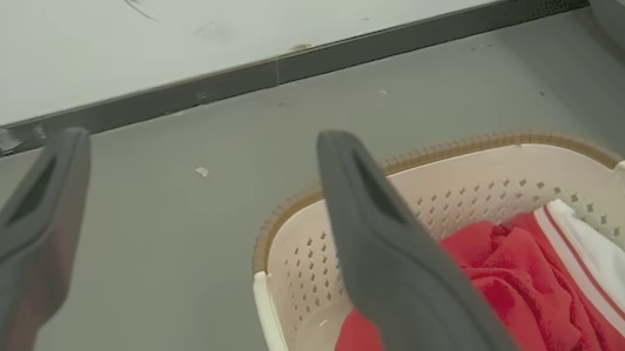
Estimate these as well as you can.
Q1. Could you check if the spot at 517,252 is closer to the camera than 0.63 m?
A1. yes

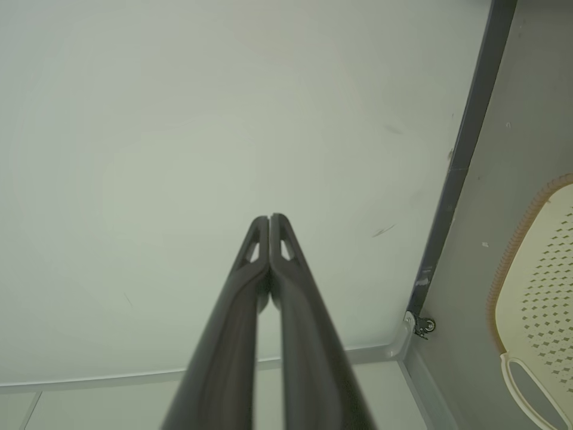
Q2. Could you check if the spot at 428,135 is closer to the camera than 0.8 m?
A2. yes

